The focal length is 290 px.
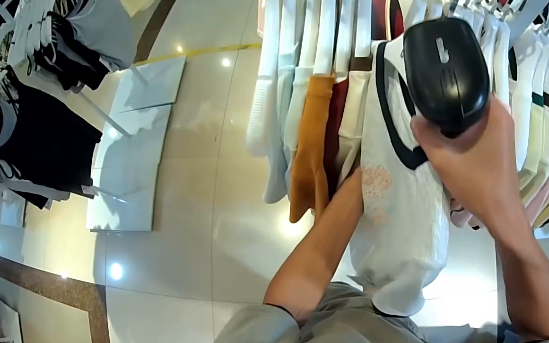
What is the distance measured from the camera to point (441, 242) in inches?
7.83

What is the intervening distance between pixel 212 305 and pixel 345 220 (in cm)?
140.0

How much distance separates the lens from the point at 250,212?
1634 mm

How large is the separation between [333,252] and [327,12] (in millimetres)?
333

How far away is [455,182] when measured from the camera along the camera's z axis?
18.5 cm

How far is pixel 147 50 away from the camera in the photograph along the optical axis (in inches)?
94.11

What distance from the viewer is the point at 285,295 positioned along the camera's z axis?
39.1cm

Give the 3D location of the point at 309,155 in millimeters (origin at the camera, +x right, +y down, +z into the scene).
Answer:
(45, -21, 373)

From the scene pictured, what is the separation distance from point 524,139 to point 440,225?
25.7 cm

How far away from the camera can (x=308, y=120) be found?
0.354 meters

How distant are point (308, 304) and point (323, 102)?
0.922ft

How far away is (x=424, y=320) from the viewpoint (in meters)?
1.302

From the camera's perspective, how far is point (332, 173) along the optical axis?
43.7 centimetres

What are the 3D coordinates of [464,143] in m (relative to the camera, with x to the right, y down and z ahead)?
(0.137, -0.024, 0.180)

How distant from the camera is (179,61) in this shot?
2.154 metres

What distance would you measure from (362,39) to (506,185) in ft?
0.862

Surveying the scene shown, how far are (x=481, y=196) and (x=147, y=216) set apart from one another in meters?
1.858

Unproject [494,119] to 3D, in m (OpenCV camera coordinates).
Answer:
(0.158, -0.044, 0.166)
